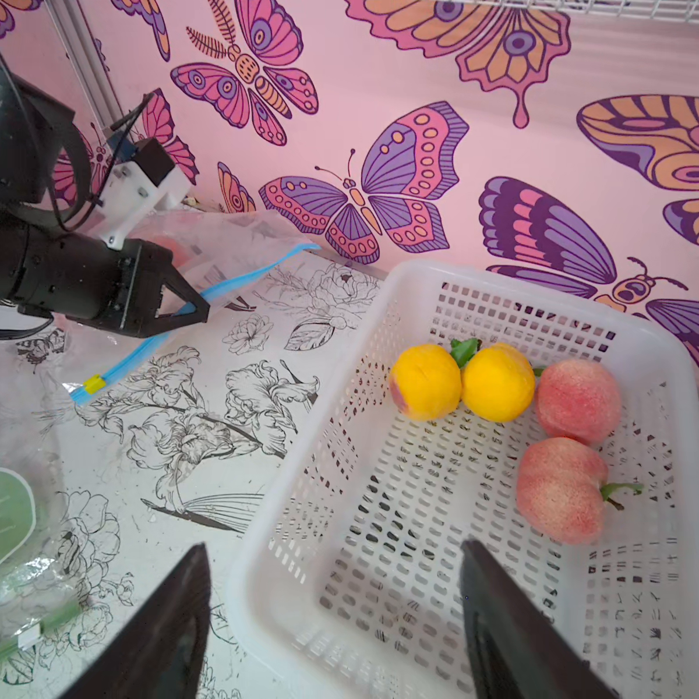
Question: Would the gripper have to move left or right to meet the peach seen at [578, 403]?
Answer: right

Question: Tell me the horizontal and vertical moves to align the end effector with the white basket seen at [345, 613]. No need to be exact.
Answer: Slide 1 cm right and 23 cm down.

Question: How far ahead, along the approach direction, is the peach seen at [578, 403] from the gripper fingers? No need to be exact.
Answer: Something like 23 cm.

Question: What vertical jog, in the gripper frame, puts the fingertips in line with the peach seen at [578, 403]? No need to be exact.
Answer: The gripper should go 11 cm down.

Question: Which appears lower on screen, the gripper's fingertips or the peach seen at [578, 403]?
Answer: The gripper's fingertips are lower in the camera image.

